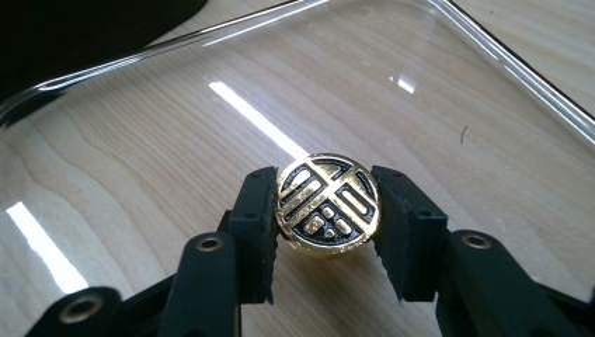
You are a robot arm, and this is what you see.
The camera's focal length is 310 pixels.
Input: Give me the width of the round knob, please. I need it in mm.
Output: approx. 28 millimetres
Input: Which has the larger distance to the camera, the round knob or the lid?
Output: the lid
